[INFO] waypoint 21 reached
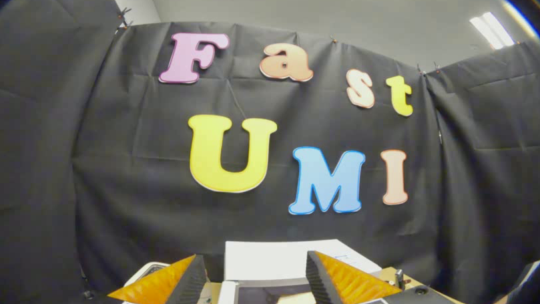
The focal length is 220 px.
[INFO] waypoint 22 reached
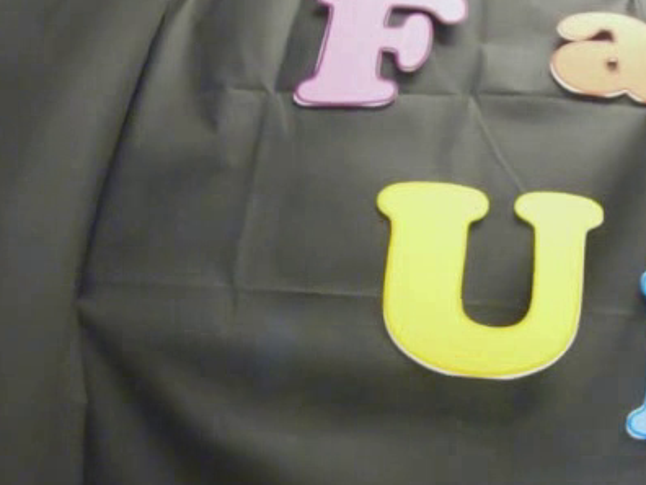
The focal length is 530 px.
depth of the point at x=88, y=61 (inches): 32.1
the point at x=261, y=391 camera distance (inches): 30.1
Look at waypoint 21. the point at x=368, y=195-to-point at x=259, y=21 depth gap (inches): 48.5
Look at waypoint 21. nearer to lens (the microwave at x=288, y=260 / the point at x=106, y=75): microwave at x=288, y=260
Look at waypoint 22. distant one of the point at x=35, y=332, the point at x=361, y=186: point at x=361, y=186
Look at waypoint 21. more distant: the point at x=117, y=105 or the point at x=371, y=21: point at x=371, y=21
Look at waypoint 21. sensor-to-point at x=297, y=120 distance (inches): 36.5
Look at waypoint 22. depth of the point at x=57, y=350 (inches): 29.0
